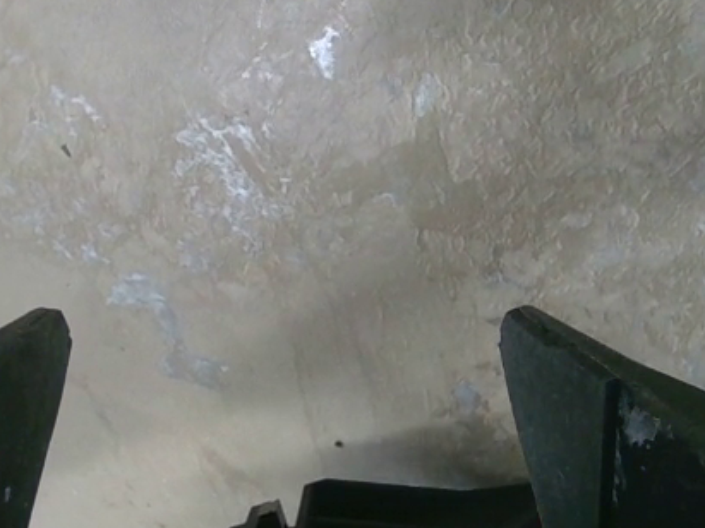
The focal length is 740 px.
Question: I want to know how far the spot at (234, 398) is from the spot at (204, 324).
[A] 4 cm
[B] 2 cm
Answer: [A] 4 cm

Question: How far are the spot at (489, 19) and the spot at (621, 134) from each other?
[A] 1 cm
[B] 2 cm
[C] 4 cm
Answer: [C] 4 cm

Question: For the spot at (204, 324) and the spot at (397, 14), whose distance to the camera is larger?
[A] the spot at (397, 14)
[B] the spot at (204, 324)
Answer: [B] the spot at (204, 324)

Question: is the camera less than 30 cm away from the spot at (482, 69)
[A] Yes
[B] No
Answer: [A] Yes

Question: Is the spot at (234, 398) at a shallower depth than the spot at (621, 134)?
[A] Yes
[B] No
Answer: [B] No

